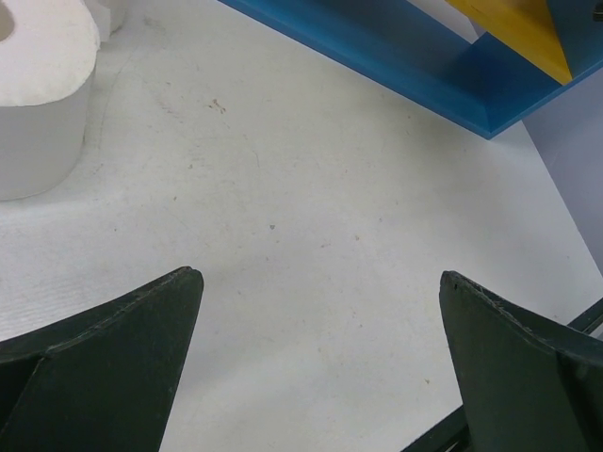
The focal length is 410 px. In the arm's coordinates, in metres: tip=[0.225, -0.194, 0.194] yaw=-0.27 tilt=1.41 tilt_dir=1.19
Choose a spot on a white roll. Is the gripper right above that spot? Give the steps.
White roll: at (16, 46)
Spot straight below the gripper: (182, 356)
Gap right in the image ≈ -0.132 m
Gap up in the image ≈ 0.122 m
Image right, in the arm's axes = (cos(yaw), sin(yaw)) = (cos(-0.27), sin(-0.27)) = (0.964, -0.267)
Image up, in the arm's axes = (-sin(yaw), cos(yaw)) = (0.267, 0.964)
Move = gap right · image right + gap up · image up = -0.132 · (0.964, -0.267) + 0.122 · (0.267, 0.964) = (-0.095, 0.153) m
Target = tip + move = (0.225, -0.194) + (-0.095, 0.153) = (0.130, -0.041) m
Distance to move = √((-0.095)² + 0.153²) = 0.180 m
Lined up (within 0.02 m)? 0.180 ≥ 0.02, so no
